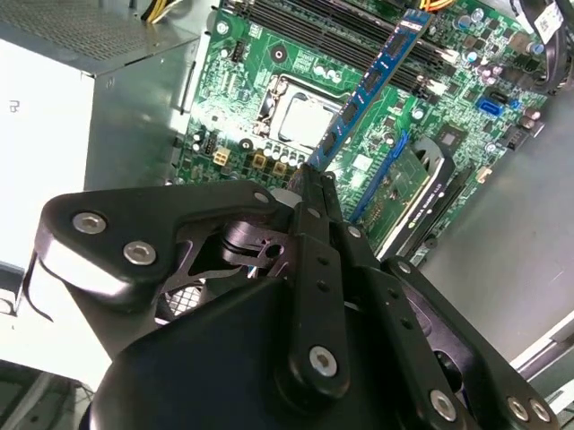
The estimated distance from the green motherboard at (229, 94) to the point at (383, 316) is 231 mm.
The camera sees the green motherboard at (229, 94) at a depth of 272 mm.
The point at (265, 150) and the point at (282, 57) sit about 71 mm from each other.
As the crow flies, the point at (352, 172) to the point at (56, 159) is 215 mm.
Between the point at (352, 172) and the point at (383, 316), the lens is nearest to the point at (383, 316).
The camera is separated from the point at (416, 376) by 69 mm.
